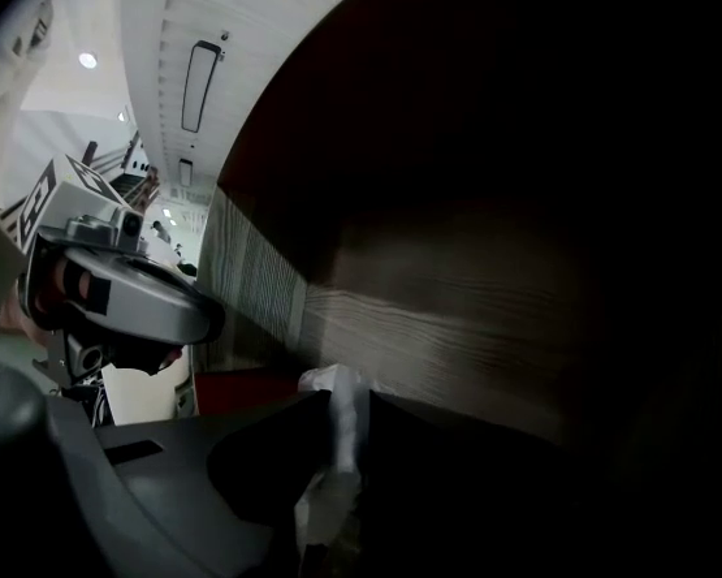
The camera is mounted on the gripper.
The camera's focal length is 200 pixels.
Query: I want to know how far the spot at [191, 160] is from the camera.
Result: 2284 mm
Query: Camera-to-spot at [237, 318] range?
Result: 193 mm
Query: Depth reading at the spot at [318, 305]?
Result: 236 mm
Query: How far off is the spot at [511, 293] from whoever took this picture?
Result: 108 mm
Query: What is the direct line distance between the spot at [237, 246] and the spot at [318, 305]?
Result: 114 mm
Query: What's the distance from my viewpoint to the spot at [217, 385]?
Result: 158 mm
